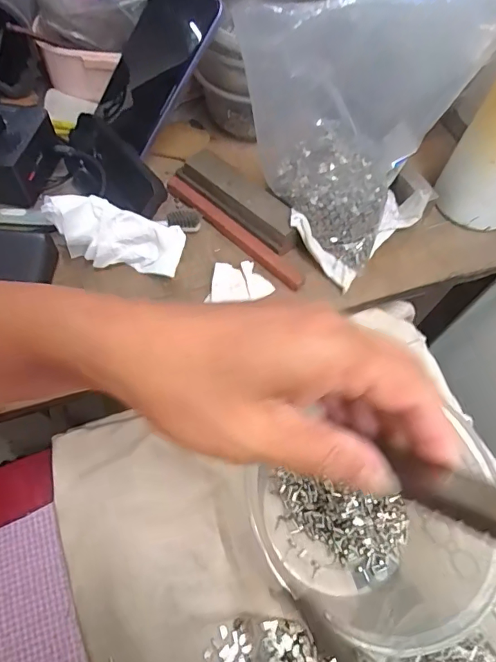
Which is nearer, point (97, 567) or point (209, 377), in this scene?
point (209, 377)

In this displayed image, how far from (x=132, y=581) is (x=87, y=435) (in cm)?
9.8

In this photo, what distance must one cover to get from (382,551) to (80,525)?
0.649 ft

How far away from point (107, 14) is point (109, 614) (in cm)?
45.8

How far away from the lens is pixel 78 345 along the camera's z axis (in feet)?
0.509

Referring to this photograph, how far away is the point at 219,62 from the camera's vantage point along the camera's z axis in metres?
0.352

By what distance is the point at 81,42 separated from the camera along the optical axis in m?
0.388

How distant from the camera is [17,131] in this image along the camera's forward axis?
1.159 feet

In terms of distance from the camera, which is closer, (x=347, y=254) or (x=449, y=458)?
(x=449, y=458)

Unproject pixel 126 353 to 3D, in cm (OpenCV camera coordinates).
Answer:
(-4.1, 0.8, 15.2)

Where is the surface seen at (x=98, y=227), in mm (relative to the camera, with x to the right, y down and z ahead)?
(-110, -76, 328)

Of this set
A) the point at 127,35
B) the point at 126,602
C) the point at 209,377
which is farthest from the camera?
the point at 127,35

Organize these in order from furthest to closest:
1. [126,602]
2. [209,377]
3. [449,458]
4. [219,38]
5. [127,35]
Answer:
1. [127,35]
2. [219,38]
3. [126,602]
4. [449,458]
5. [209,377]

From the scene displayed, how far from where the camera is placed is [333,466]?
0.163 metres

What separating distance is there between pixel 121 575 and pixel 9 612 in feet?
0.221

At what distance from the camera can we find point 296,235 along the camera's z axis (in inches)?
13.84

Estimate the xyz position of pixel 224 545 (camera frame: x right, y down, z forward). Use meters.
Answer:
(-0.016, 0.136, 0.295)

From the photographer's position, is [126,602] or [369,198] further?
[369,198]

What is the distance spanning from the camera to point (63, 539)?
29.0cm

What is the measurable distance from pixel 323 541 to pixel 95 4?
0.464 m

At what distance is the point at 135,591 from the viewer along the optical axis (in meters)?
0.279

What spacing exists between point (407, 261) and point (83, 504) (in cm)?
30.8

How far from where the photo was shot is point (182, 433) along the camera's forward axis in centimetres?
15.5
